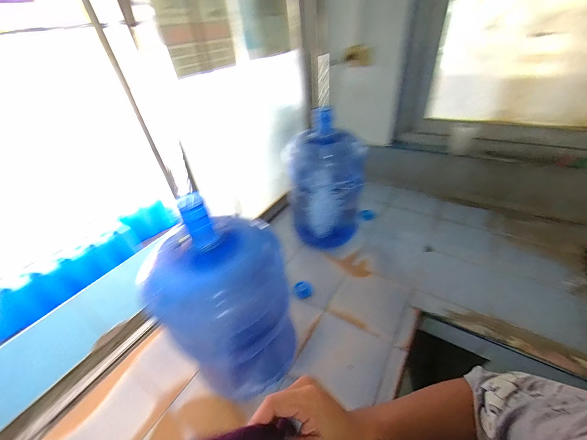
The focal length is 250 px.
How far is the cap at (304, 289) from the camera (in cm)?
80.2
